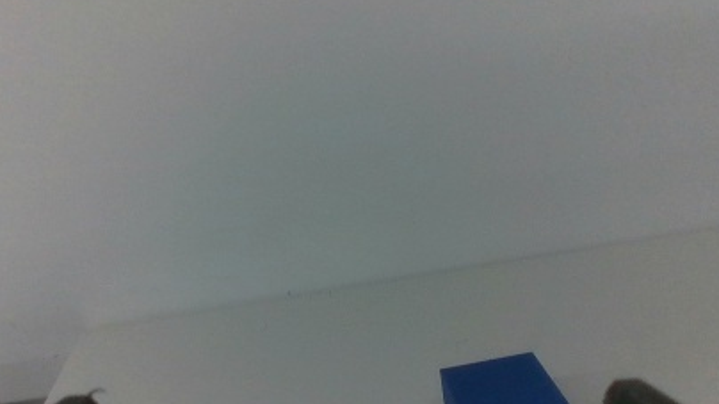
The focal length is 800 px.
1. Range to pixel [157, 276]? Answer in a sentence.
The distance from the camera to pixel [157, 276] is 638 millimeters.
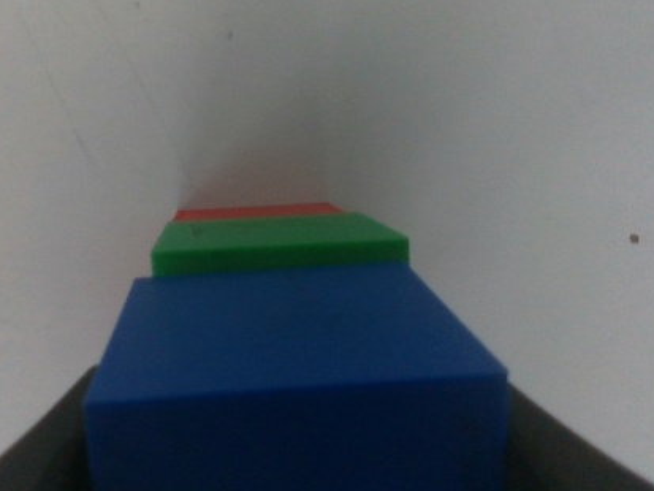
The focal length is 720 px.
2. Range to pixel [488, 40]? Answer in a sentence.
The distance from the camera to pixel [488, 40] is 234 millimeters.
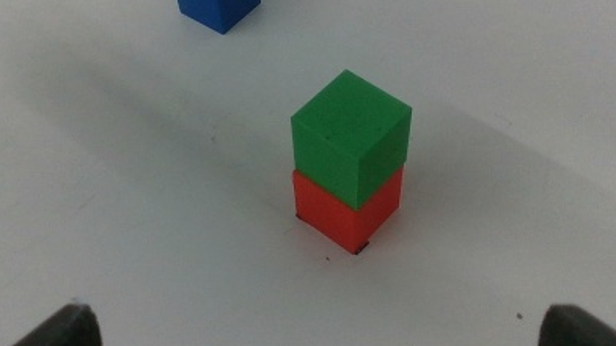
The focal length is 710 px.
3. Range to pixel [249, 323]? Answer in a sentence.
The distance from the camera to pixel [249, 323] is 446 millimeters.
